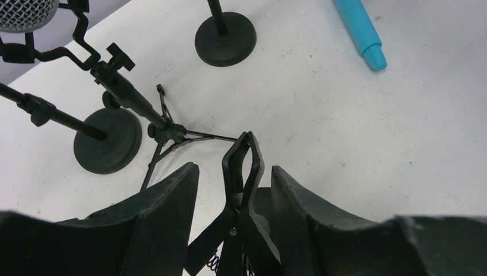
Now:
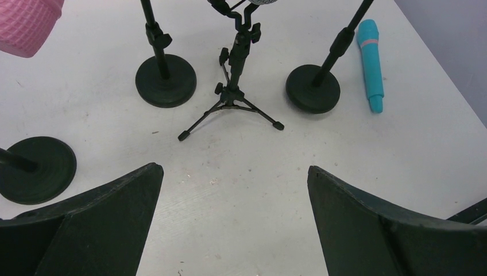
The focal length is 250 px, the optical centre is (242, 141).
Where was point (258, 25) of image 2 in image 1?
[113, 46]
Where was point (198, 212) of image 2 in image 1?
out of view
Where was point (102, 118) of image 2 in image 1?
[54, 210]
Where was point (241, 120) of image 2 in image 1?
[203, 152]
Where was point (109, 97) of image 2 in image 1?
[56, 183]
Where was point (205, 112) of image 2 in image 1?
[150, 164]
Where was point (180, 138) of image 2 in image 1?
hidden
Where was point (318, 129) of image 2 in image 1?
[304, 124]
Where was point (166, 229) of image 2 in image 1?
out of view
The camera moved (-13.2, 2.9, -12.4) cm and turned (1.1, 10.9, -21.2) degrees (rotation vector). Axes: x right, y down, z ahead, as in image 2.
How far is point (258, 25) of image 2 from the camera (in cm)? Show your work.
Same point in image 1: (113, 46)
Lens distortion: small
Corrected for the turn = (113, 46) rotated by (-1.1, -10.9, 21.2) degrees = (98, -12)
Parallax in x = 98 - 258 = -160 px
Pixels from centre = 98 - 242 = -144 px
Depth = (focal length · move right - pixels from centre · move ahead) / parallax = (250 · (-13.2) - (-144) · (-12.4)) / (-160) = (-3300 - 1785.6) / (-160) = -5085.6 / (-160) = 31.8 cm
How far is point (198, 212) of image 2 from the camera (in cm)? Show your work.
Same point in image 1: out of view, so can't triangulate
Depth by eye ≈ 41.8 cm
